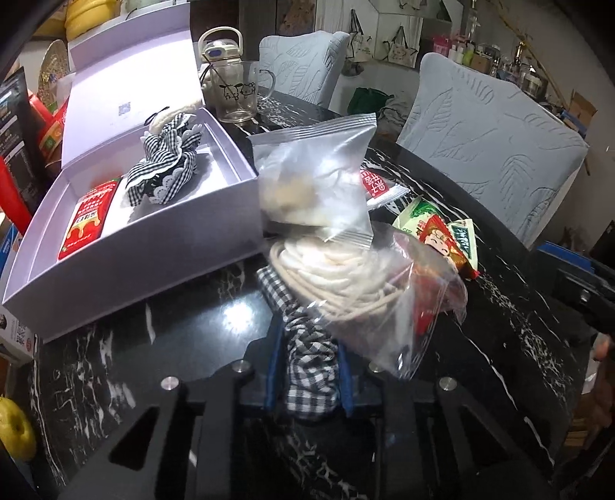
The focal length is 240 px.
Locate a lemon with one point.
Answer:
[15, 434]

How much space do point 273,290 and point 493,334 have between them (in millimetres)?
161

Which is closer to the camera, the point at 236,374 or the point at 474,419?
the point at 474,419

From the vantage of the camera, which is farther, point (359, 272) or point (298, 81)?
point (298, 81)

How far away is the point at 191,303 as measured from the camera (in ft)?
0.449

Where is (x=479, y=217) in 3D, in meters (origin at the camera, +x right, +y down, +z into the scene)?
(0.201, -0.049, 0.216)

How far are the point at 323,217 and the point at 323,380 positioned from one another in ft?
0.258

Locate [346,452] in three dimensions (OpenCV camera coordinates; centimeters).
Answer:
(2.0, 9.6, 8.7)

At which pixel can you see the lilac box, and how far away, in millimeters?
[127,253], 106 millimeters

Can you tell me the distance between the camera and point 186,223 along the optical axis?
11.7 centimetres

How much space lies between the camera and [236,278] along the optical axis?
151mm

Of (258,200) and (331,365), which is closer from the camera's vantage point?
(331,365)

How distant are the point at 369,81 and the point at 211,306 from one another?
241.7cm

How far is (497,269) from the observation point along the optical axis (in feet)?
0.549

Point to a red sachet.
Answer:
(87, 217)

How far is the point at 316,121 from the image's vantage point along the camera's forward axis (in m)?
0.354

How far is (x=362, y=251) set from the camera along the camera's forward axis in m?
0.113

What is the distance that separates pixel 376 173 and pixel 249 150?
6.26 inches

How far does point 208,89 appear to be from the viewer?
1.049ft

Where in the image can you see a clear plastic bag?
[368, 292]

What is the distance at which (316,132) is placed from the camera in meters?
0.108
